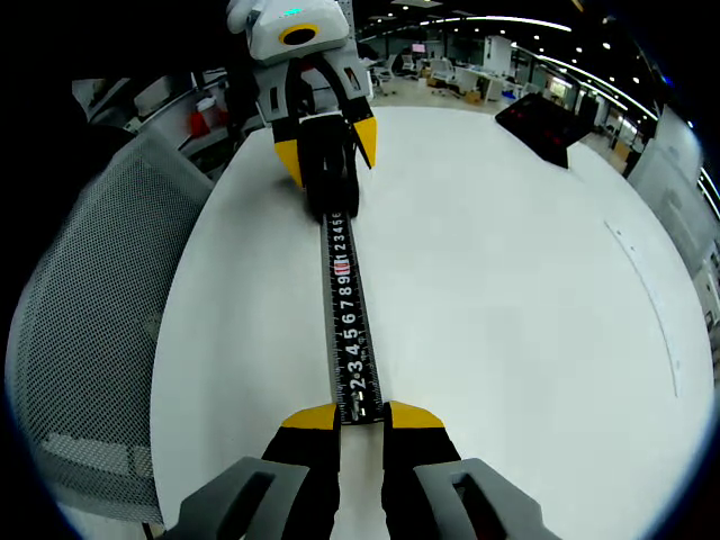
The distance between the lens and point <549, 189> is 246 mm.
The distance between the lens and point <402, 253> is 187 mm.
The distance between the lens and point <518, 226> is 202 mm.
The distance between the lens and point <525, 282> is 166 mm.
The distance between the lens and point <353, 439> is 117 mm.
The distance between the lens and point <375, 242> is 195 mm.
